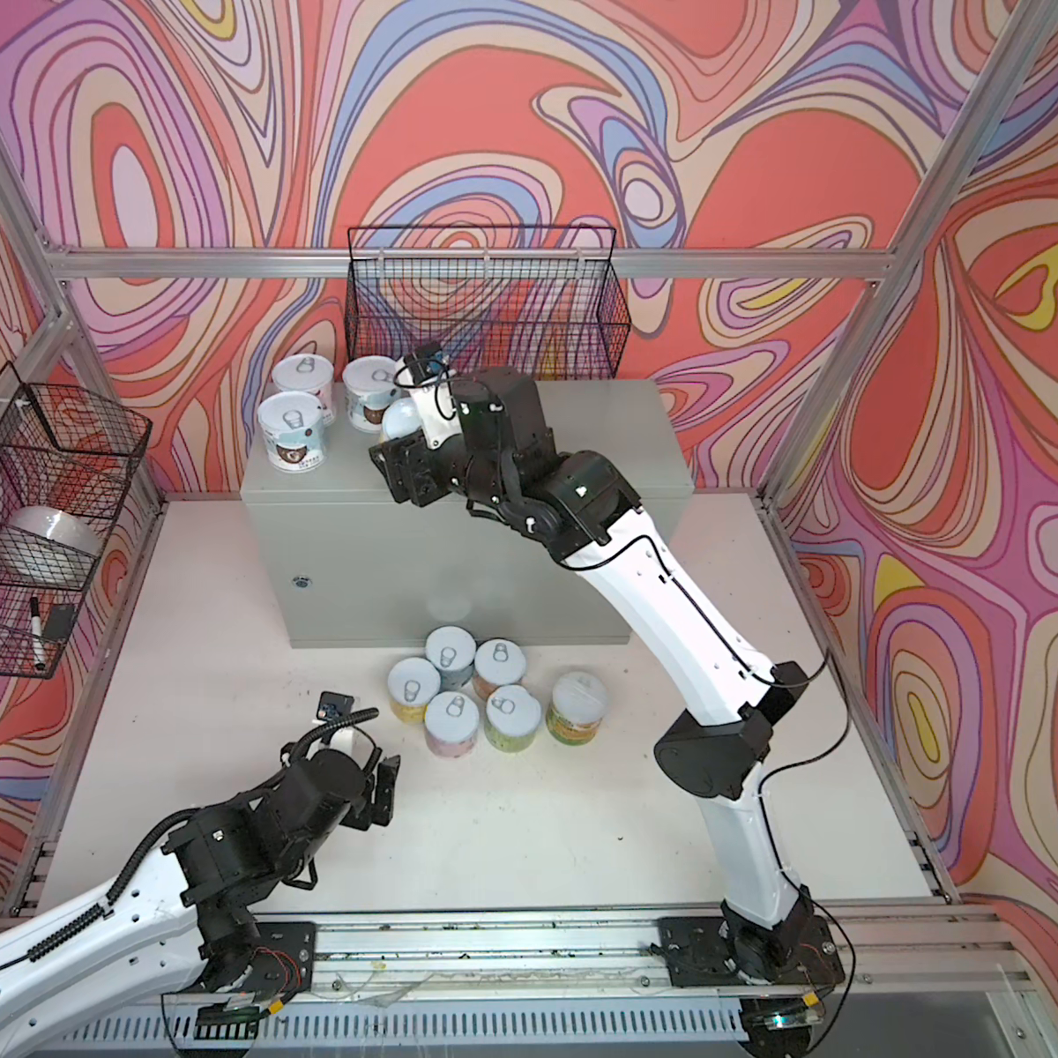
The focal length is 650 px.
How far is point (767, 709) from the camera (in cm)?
56.4
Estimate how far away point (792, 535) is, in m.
1.24
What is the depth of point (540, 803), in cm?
87.0
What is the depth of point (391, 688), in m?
0.92
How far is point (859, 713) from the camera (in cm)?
100.8
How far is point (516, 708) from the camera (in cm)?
89.3
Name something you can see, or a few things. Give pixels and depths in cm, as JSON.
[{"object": "aluminium base rail", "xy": [553, 982], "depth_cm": 74.2}]
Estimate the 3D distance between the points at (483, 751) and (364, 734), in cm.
30.7
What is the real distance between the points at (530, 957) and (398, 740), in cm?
31.3
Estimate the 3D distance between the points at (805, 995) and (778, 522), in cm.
82.4
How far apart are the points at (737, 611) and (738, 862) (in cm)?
53.9
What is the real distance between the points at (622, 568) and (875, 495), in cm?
71.7
